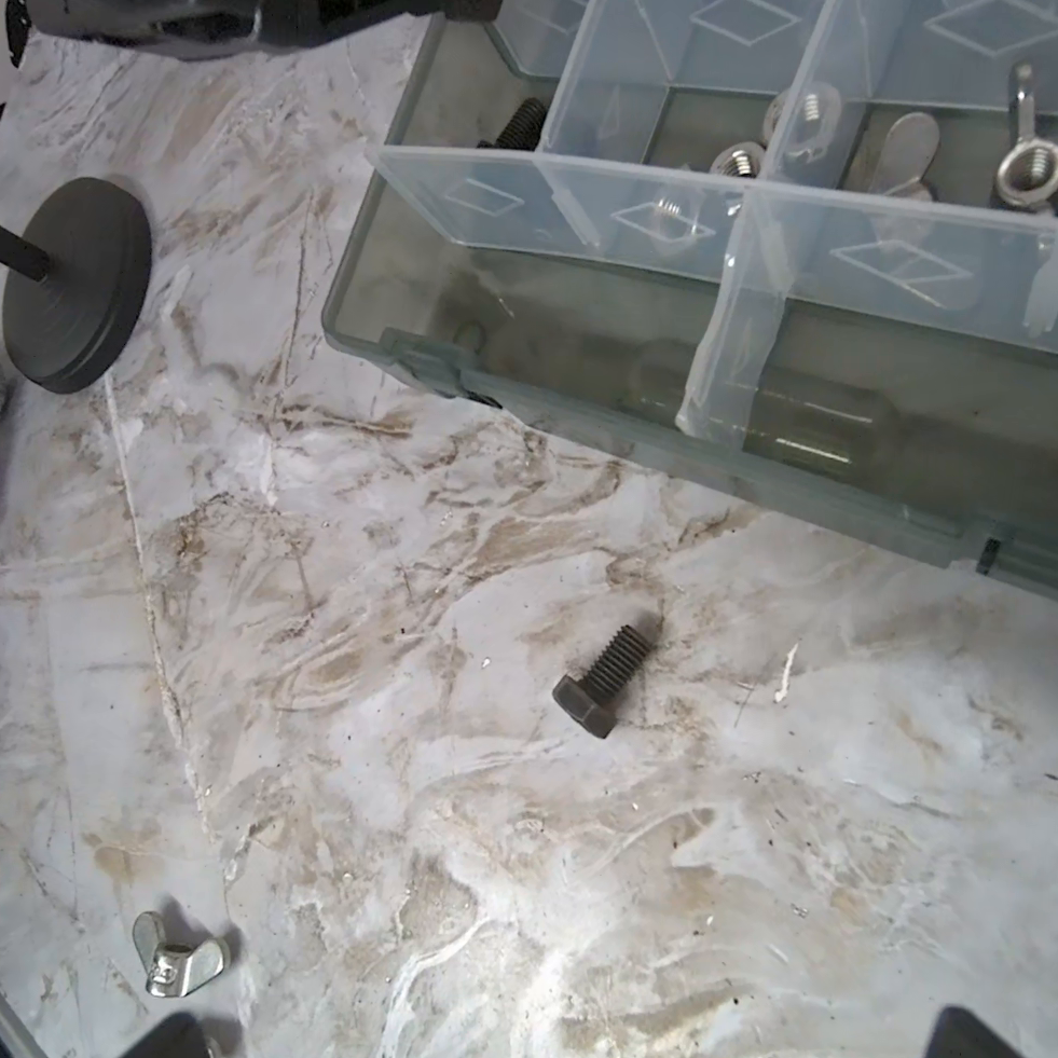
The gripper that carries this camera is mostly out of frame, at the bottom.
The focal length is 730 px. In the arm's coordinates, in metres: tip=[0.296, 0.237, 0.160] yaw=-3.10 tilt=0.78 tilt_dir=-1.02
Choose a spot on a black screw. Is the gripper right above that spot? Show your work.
Black screw: at (587, 697)
Spot straight below the gripper: (774, 903)
Gap right in the picture ≈ -0.052 m
Gap up in the picture ≈ 0.058 m
Picture right, in the arm's axes = (cos(yaw), sin(yaw)) = (cos(-3.10), sin(-3.10)) = (-0.999, -0.042)
Picture up, in the arm's axes = (-sin(yaw), cos(yaw)) = (0.042, -0.999)
Move = gap right × picture right + gap up × picture up = -0.052 × (-0.999, -0.042) + 0.058 × (0.042, -0.999) = (0.054, -0.056) m
Target = tip + move = (0.296, 0.237) + (0.054, -0.056) = (0.350, 0.181) m
Distance to move = √(0.054² + (-0.056)²) = 0.078 m
Lined up (within 0.02 m)? 0.078 ≥ 0.02, so no
